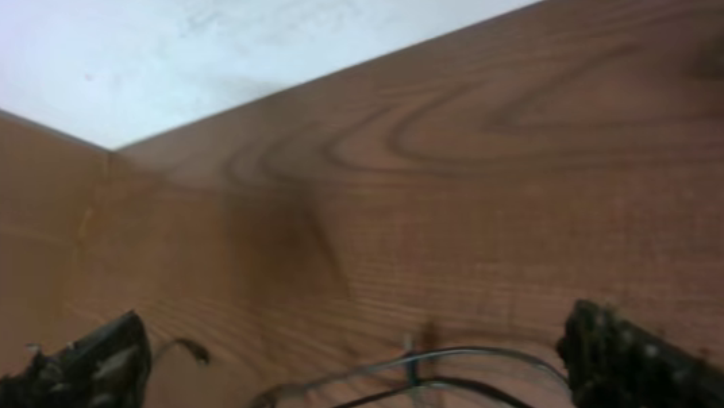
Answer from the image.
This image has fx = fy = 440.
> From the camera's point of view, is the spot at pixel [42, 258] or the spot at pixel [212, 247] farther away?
spot at pixel [42, 258]
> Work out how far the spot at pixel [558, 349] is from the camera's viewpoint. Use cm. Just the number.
28.7
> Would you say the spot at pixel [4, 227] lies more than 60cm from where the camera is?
yep
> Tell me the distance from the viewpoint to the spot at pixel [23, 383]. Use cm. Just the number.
6.6
